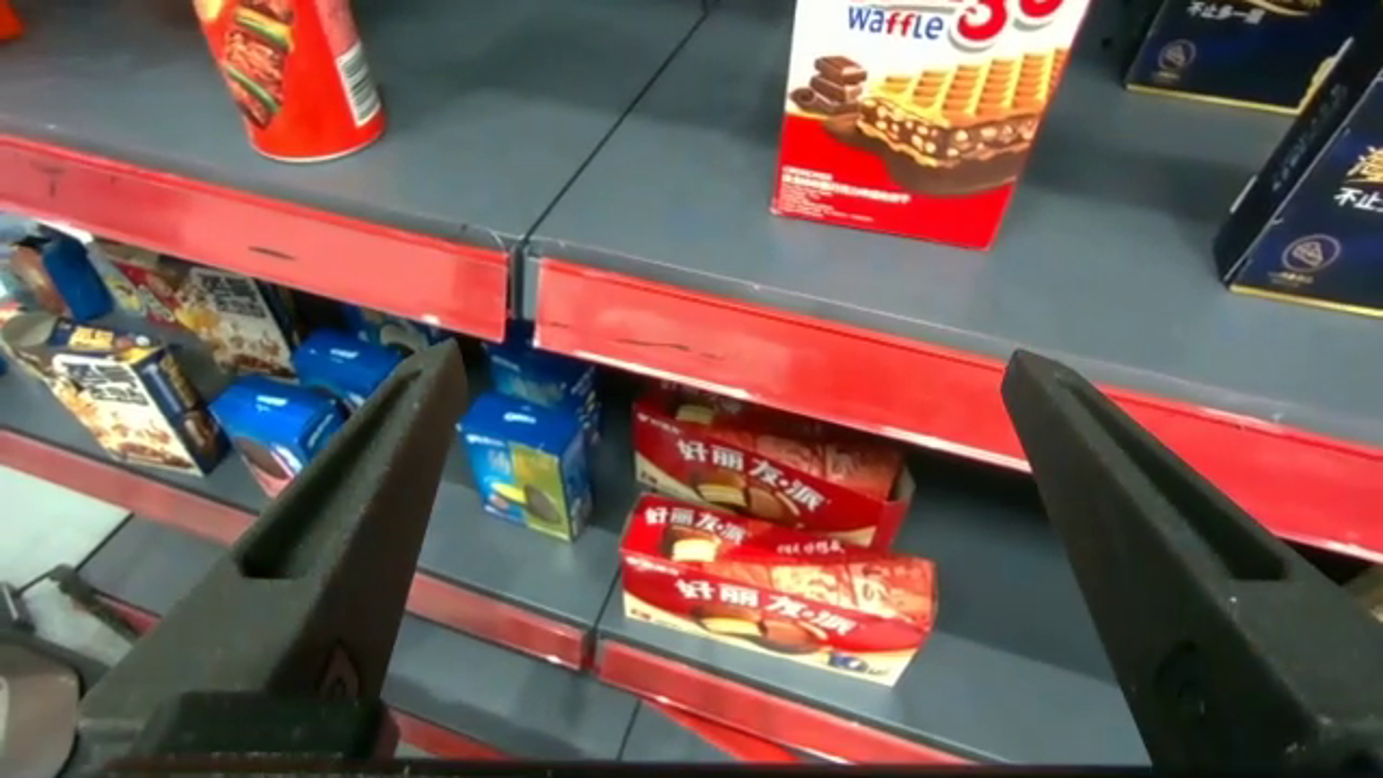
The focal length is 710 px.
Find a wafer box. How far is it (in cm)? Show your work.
Position in the image: (919, 98)
Opposite edges: (786, 98), (1037, 125)
Apparent size = sqrt((1037 - 786)**2 + (125 - 98)**2) = 252 px
True size ~ 9.8 cm
Depth = focal length * true size / apparent size = 710 * 9.8 / 252 = 27.6 cm
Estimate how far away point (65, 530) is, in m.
1.106
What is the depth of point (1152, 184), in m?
0.356
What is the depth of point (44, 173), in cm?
37.0
